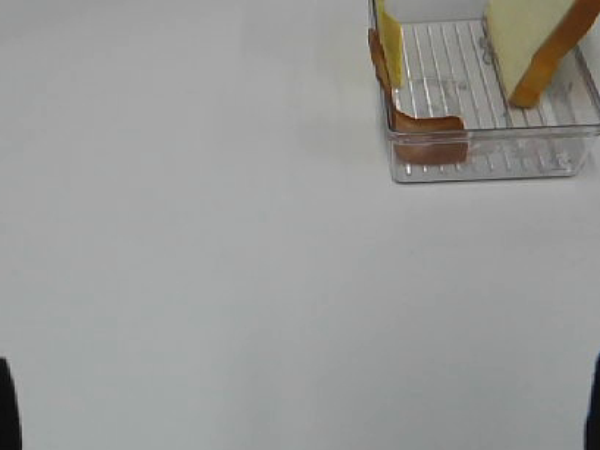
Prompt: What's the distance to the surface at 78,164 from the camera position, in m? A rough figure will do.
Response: 0.50

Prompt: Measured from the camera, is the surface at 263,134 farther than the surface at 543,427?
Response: Yes.

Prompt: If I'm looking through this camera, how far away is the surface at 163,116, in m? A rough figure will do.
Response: 0.53

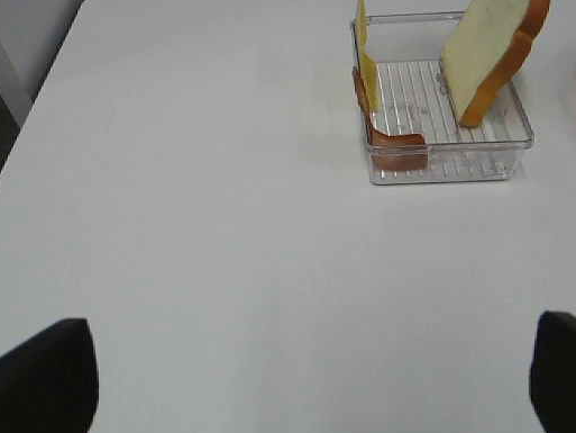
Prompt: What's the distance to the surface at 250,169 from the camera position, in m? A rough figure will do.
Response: 0.50

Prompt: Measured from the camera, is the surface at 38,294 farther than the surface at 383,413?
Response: Yes.

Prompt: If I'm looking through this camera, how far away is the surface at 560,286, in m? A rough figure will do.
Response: 0.40

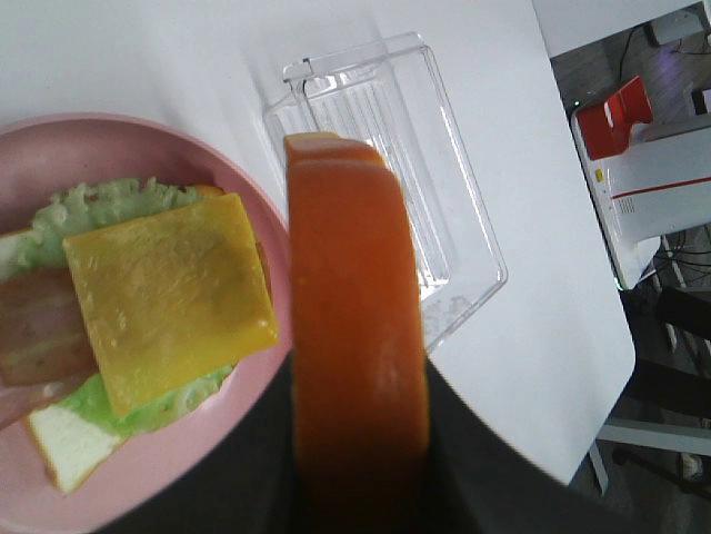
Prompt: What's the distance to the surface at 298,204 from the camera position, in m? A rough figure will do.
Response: 0.08

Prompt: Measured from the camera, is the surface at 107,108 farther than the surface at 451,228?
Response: No.

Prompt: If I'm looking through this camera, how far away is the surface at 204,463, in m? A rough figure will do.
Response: 0.08

